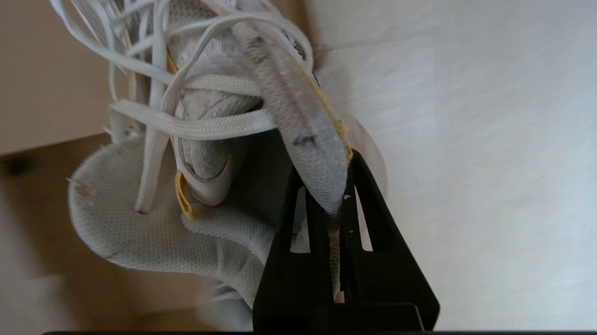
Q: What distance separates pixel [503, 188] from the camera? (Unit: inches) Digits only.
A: 16.0
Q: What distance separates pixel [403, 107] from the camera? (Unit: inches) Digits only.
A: 14.9
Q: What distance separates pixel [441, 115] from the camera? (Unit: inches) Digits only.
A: 14.9
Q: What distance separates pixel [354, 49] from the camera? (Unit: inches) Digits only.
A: 14.0
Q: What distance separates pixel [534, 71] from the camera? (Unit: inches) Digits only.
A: 14.1
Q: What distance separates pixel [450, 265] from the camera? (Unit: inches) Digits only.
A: 17.6
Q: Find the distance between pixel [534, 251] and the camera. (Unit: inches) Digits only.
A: 17.2
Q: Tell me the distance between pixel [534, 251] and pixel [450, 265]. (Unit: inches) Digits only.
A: 4.7
